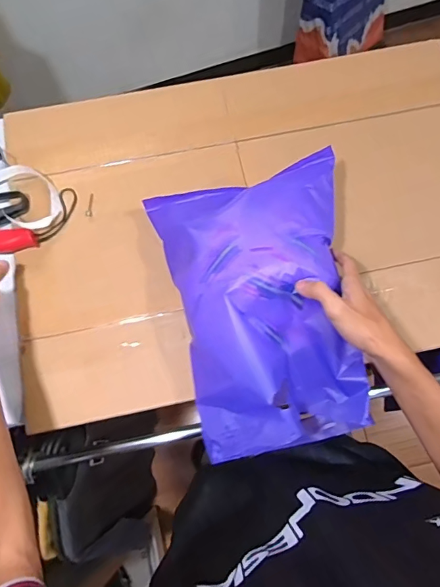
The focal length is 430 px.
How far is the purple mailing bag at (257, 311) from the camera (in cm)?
53.5
